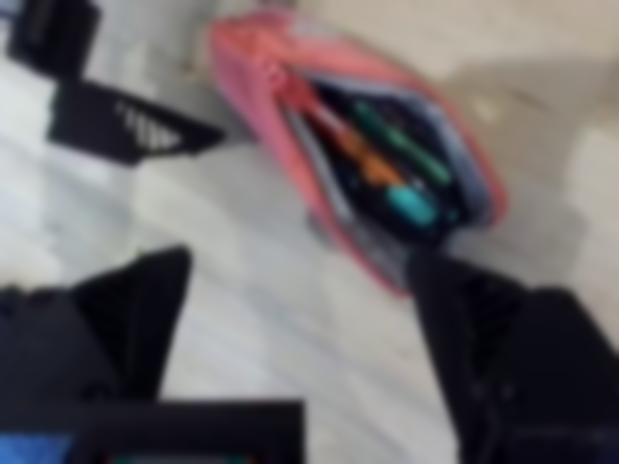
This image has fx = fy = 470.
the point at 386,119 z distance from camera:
30 cm.
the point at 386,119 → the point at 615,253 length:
18 cm.
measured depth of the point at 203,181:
40 cm.
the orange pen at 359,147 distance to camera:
30 cm.
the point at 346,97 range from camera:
29 cm.
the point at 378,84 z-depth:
25 cm.
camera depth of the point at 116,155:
28 cm.
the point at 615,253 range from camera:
32 cm.
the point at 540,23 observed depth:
30 cm.
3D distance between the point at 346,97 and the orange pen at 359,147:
3 cm.
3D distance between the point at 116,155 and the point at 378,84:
16 cm.
